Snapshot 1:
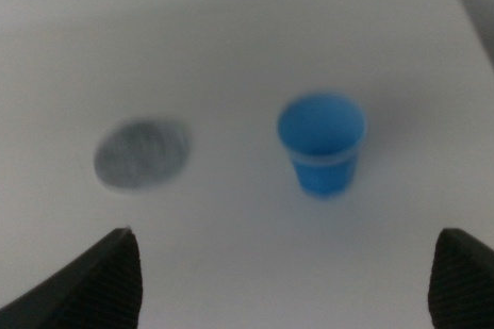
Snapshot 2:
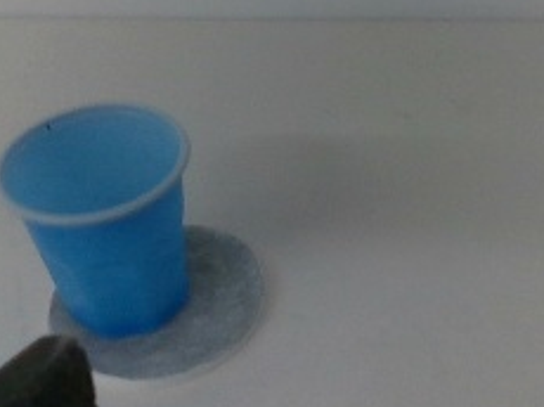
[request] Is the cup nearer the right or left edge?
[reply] left
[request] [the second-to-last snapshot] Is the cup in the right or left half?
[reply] right
